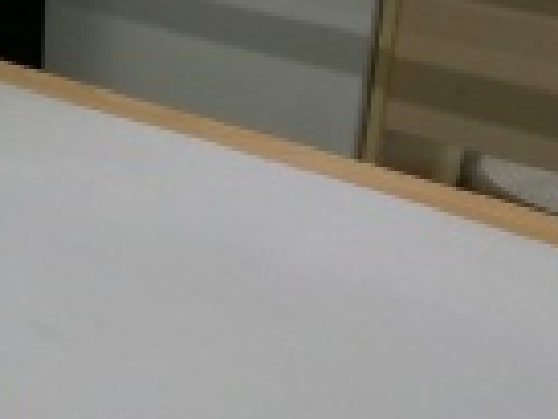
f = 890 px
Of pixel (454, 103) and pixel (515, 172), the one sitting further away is pixel (515, 172).
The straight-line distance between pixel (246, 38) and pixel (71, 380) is 1.4 meters.
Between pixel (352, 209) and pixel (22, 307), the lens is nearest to pixel (22, 307).
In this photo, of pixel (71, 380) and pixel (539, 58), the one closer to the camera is pixel (71, 380).
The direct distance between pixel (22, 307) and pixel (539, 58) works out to 1.3 meters.
